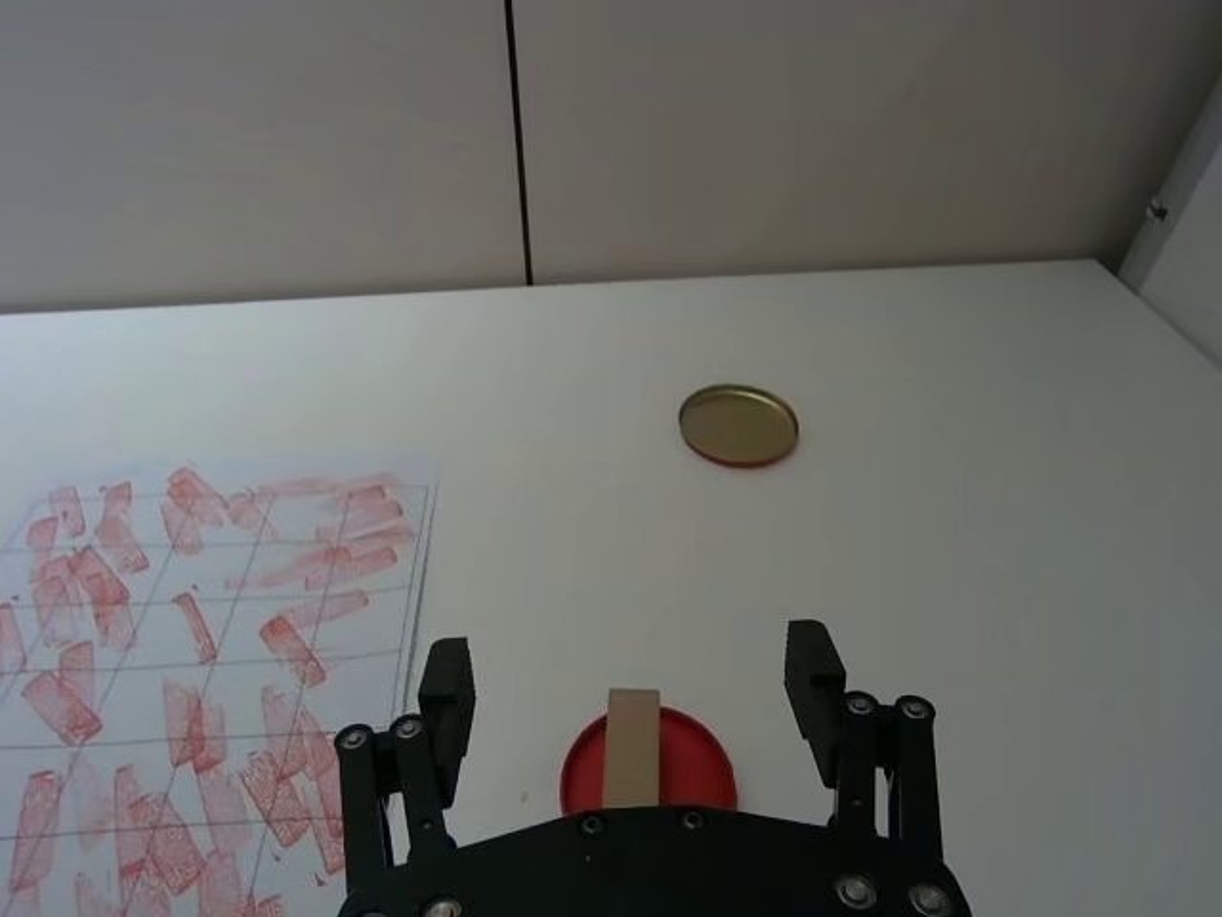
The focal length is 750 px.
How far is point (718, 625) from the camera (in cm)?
32.8
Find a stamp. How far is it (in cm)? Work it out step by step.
Location: (631, 738)
Edge pixels: (605, 747), (660, 748)
Apparent span = sqrt((660 - 605)^2 + (748 - 747)^2) = 55 px
Physical span: about 1.8 cm
Depth = focal length * physical span / apparent span = 750 * 1.8 / 55 = 24.5 cm
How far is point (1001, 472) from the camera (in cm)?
39.6
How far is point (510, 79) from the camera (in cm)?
43.9
